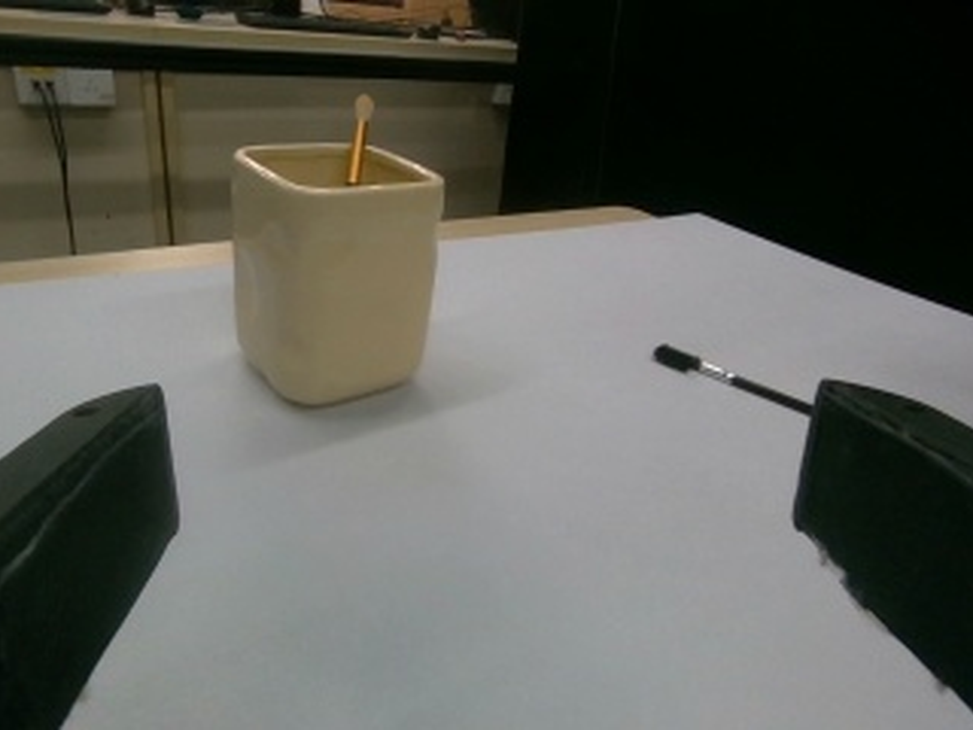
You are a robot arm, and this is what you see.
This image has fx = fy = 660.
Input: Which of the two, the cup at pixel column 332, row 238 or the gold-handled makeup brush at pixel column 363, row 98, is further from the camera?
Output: the gold-handled makeup brush
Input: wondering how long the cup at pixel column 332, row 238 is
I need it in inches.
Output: about 5.3in
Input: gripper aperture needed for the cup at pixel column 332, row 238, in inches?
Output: about 3.7in
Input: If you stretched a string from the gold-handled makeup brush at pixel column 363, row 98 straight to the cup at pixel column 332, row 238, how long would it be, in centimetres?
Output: about 11.0cm
